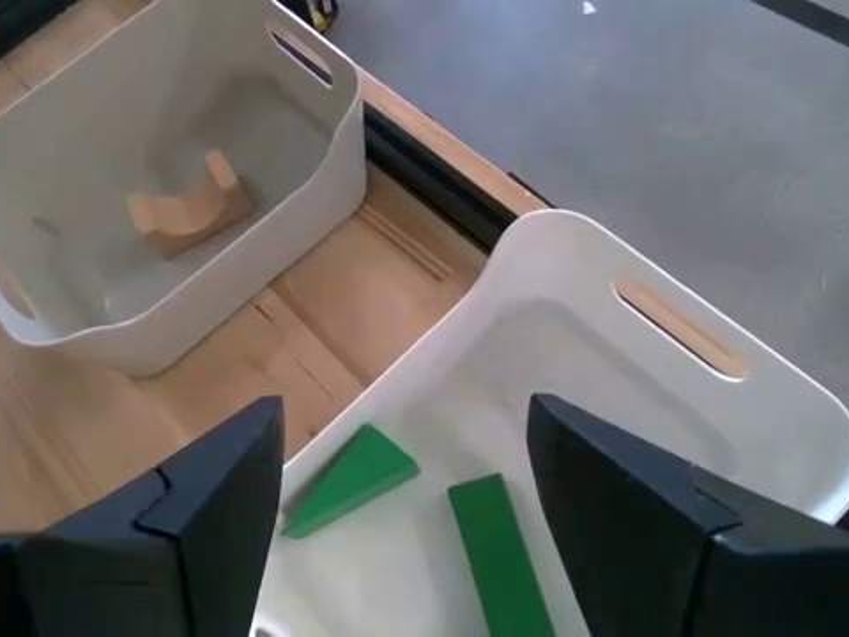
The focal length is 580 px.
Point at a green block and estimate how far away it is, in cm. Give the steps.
Location: (510, 591)
Edge pixels: (471, 571), (528, 552)
Apparent size = sqrt((528 - 471)^2 + (571 - 552)^2) = 60 px
Actual size ≈ 2.5 cm
Distance from the camera = focal length * actual size / apparent size = 580 * 2.5 / 60 = 24.2 cm
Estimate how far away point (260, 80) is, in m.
0.364
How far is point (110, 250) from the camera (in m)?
0.342
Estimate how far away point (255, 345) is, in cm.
30.9
